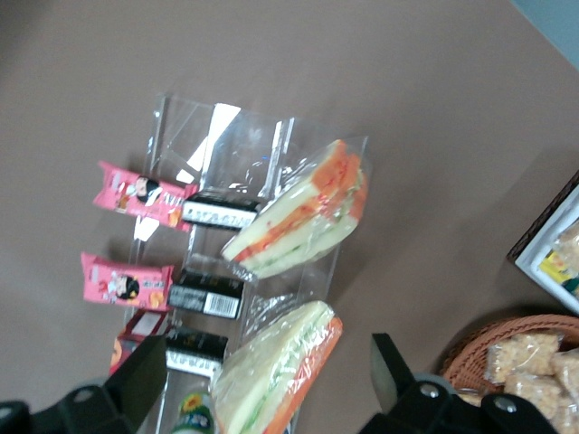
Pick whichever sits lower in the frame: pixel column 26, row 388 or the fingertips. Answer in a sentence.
In the frame, pixel column 26, row 388 appears lower than the fingertips.
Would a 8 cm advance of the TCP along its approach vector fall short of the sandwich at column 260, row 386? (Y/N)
Y.
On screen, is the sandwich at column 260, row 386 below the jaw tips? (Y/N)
Y.
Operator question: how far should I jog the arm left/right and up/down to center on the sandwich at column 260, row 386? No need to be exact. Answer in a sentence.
The end effector points straight at the sandwich at column 260, row 386 after shifting 2 cm to the left and 10 cm down.
